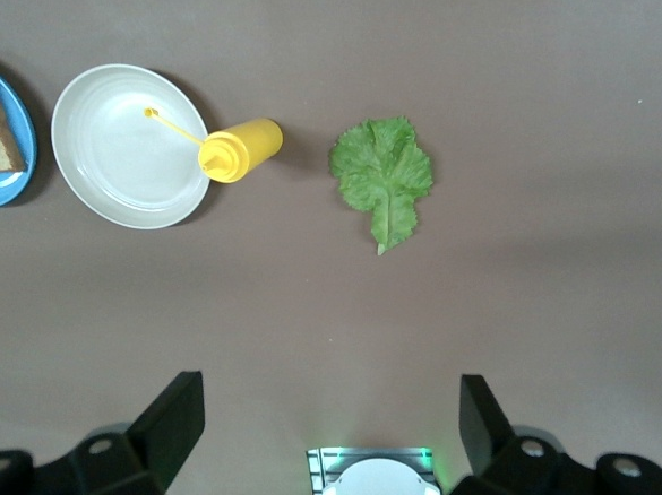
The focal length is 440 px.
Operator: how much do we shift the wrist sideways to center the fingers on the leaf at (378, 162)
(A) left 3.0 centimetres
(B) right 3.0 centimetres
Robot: B
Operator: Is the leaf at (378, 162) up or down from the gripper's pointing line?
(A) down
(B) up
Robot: B
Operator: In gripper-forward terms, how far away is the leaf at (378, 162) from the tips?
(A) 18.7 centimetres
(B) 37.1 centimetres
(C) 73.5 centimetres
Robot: B
